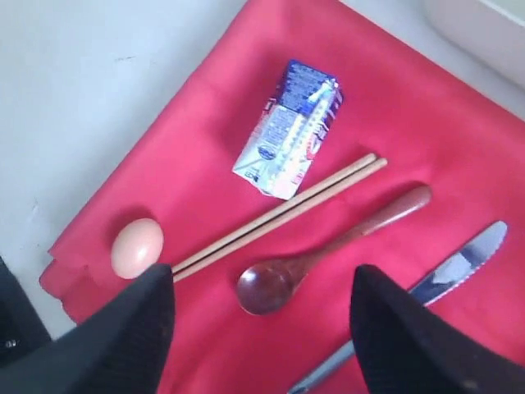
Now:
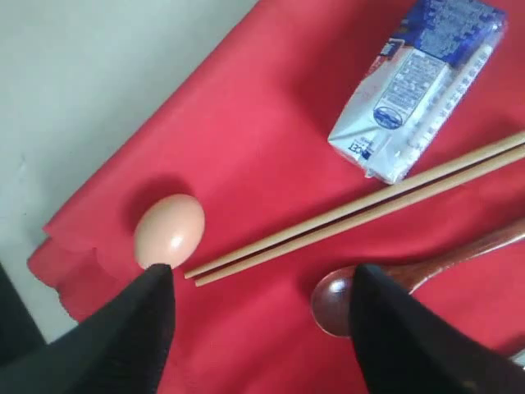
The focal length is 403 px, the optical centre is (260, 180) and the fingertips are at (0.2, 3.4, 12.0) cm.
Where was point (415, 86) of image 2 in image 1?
[281, 130]
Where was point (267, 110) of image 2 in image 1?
[201, 150]
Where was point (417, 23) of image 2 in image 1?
[281, 88]
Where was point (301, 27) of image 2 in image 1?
[220, 92]
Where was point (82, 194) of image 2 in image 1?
[75, 223]
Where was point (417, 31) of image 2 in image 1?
[281, 93]
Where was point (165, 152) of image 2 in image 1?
[133, 187]
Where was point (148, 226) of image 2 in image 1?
[120, 244]
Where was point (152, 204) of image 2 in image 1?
[124, 228]
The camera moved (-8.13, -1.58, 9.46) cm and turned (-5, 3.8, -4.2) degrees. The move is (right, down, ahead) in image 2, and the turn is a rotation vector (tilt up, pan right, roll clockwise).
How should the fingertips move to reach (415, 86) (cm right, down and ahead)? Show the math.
Match in image 1: (281, 130)
Lens distortion: small
With the camera's turn undone = (281, 130) rotated by (5, -3.8, 4.2) degrees = (259, 95)
Disparity in x = 259 − 415 = -156 px
Pixels from centre = 259 − 260 = -1 px
Depth = (focal length × move right − pixels from centre × move ahead) ÷ disparity = (403 × (-8.13) − (-1) × 9.46) ÷ (-156) = (-3276.39 − (-9.46)) ÷ (-156) = -3266.93 ÷ (-156) = 20.9 cm
Right of the camera = (x − centre x) × depth ÷ focal length = (415 − 260) × 20.9 ÷ 403 = 8.0 cm
Down from the camera = (y − centre y) × depth ÷ focal length = (86 − 180) × 20.9 ÷ 403 = -4.9 cm
Offset = (right, down, depth) − fingertips = (8.0, -4.9, 20.9) − (0.2, 3.4, 12.0) = (7.8, -8.3, 8.9) cm
Would the fingertips close on that exact spot? no
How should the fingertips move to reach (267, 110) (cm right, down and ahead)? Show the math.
Match in image 1: (201, 150)
Lens distortion: small
With the camera's turn undone = (201, 150) rotated by (5, -3.8, 4.2) degrees = (176, 108)
Disparity in x = 176 − 267 = -91 px
Pixels from centre = 176 − 260 = -84 px
Depth = (focal length × move right − pixels from centre × move ahead) ÷ disparity = (403 × (-8.13) − (-84) × 9.46) ÷ (-91) = (-3276.39 − (-794.64)) ÷ (-91) = -2481.75 ÷ (-91) = 27.3 cm
Right of the camera = (x − centre x) × depth ÷ focal length = (267 − 260) × 27.3 ÷ 403 = 0.5 cm
Down from the camera = (y − centre y) × depth ÷ focal length = (110 − 180) × 27.3 ÷ 403 = -4.7 cm
Offset = (right, down, depth) − fingertips = (0.5, -4.7, 27.3) − (0.2, 3.4, 12.0) = (0.3, -8.1, 15.3) cm
Would the fingertips close on that exact spot? no
